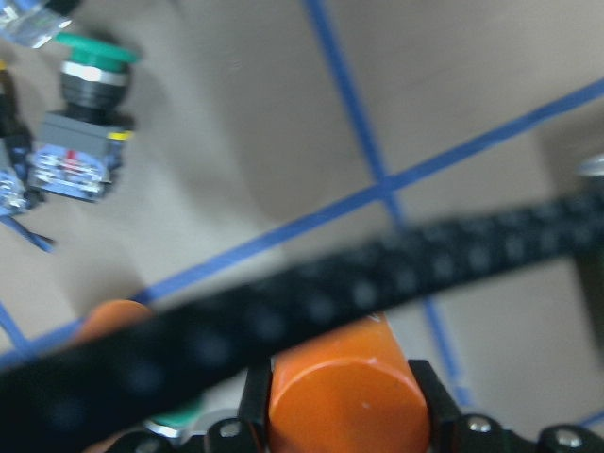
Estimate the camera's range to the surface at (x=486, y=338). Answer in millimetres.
~300 millimetres
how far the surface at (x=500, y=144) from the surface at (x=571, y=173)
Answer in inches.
~2.0 inches
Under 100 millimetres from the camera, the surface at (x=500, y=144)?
No
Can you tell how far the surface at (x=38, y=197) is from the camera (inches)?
~9.4 inches
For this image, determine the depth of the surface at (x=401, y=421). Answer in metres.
~0.117 metres
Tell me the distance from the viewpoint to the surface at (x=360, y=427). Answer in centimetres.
~11.5 centimetres
